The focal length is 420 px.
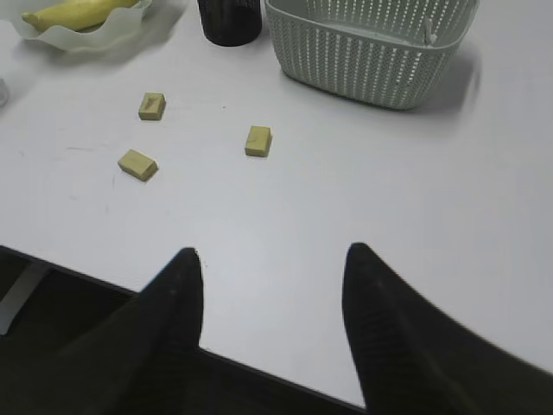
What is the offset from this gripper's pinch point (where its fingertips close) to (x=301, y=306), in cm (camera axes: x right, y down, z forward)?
(1.9, 6.5, 21.2)

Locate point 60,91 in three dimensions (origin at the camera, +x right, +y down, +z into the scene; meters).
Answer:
(-0.250, -0.115, 0.489)

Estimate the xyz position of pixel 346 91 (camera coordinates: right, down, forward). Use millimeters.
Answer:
(73, -107, 455)

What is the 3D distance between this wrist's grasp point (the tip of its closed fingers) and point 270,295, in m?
0.23

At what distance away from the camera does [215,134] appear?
44.3 cm

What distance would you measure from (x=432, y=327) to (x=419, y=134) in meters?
0.38

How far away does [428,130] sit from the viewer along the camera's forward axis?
0.44 metres

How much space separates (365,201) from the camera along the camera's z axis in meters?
0.39

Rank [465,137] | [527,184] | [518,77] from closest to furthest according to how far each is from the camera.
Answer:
1. [527,184]
2. [465,137]
3. [518,77]

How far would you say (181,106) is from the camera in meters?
0.47

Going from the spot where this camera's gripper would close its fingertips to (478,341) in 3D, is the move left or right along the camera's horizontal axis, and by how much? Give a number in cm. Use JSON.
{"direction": "right", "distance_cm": 3.6}

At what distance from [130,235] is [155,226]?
2.3 centimetres

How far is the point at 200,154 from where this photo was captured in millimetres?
428

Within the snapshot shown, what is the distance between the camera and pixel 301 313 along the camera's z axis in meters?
0.33

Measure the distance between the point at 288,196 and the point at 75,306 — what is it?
2.893ft

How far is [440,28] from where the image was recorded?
48.9 centimetres

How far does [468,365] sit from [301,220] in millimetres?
312

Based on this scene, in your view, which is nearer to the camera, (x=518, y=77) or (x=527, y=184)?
(x=527, y=184)

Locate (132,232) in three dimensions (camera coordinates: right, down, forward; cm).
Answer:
(-12.9, 3.6, 37.8)

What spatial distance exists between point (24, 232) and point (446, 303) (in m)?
0.36

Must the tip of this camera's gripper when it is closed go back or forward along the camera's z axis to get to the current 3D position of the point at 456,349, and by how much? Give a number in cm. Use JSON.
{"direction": "back", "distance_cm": 5.0}

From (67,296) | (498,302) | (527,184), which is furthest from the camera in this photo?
(67,296)

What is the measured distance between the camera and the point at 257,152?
0.42 metres

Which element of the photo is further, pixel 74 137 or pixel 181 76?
pixel 181 76

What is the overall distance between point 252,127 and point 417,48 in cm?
17.1

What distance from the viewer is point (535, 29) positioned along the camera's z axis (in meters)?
0.53
